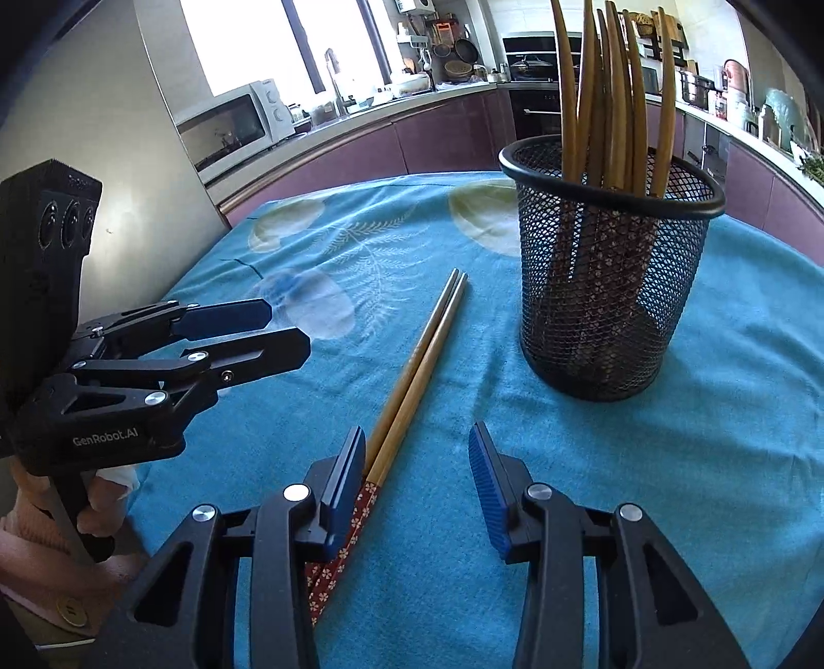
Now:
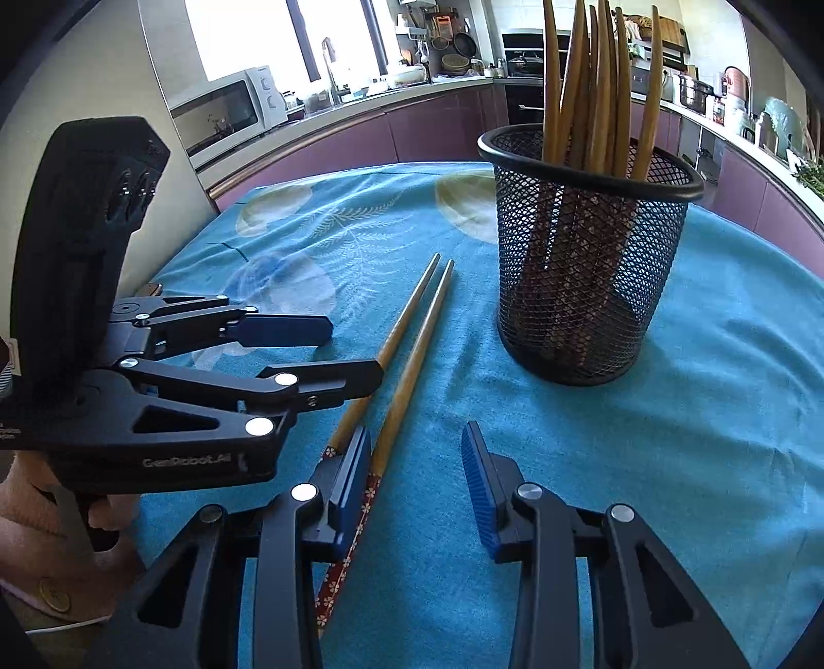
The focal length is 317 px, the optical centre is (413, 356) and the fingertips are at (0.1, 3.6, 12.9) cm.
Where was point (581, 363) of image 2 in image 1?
[606, 379]
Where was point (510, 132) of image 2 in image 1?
[528, 145]
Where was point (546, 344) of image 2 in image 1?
[571, 362]
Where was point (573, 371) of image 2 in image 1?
[598, 388]
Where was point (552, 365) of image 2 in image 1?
[577, 382]
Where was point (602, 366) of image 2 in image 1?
[626, 381]
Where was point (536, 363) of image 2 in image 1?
[561, 380]
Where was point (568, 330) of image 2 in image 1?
[594, 348]
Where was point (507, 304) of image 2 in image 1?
[530, 322]
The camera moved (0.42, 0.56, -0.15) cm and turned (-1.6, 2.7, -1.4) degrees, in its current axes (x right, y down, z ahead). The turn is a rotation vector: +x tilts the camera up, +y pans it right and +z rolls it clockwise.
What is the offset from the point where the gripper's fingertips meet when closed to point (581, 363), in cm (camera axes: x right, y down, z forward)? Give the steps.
Match in image 1: (606, 379)
Lens distortion: too large to triangulate
Depth by eye ~ 12.3 cm
Right of the camera ~ 7.3 cm
Down from the camera ~ 0.3 cm
Offset = (right, down, depth) - fingertips = (7.3, 0.3, 12.3) - (0.1, 3.6, 12.9) = (7.2, -3.3, -0.6) cm
Is that point where the fingertips would close? no
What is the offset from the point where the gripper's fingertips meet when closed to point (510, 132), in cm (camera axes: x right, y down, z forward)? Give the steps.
Match in image 1: (528, 145)
Lens distortion: too large to triangulate
Depth by eye ~ 11.0 cm
Right of the camera ~ 4.3 cm
Down from the camera ~ -9.9 cm
Offset = (right, down, depth) - fingertips = (4.3, -9.9, 11.0) - (0.1, 3.6, 12.9) = (4.2, -13.5, -1.9) cm
Is that point where the fingertips would close? no
